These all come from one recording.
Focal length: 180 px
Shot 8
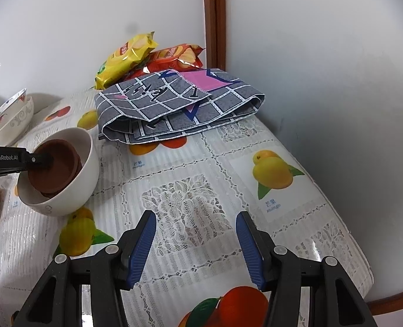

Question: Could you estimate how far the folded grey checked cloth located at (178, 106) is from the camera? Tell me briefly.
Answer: 10in, roughly.

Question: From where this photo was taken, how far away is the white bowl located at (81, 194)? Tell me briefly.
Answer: Close to 6in.

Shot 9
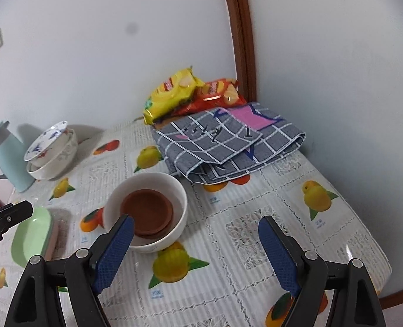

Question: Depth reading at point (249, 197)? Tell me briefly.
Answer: Approximately 11in.

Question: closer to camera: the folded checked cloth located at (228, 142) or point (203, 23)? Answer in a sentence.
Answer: The folded checked cloth located at (228, 142) is closer.

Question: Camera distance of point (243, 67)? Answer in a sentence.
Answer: I'd say 22in.

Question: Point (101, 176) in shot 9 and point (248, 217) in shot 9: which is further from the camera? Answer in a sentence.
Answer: Point (101, 176) in shot 9 is the farther one.

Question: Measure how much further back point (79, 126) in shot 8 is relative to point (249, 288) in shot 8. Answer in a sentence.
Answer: It's 7in deeper.

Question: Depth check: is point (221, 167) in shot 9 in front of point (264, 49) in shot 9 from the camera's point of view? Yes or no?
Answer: Yes

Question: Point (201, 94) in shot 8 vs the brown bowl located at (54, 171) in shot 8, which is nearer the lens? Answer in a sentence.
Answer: That would be the brown bowl located at (54, 171) in shot 8.

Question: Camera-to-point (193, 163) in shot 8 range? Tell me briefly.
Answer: 9in from the camera.

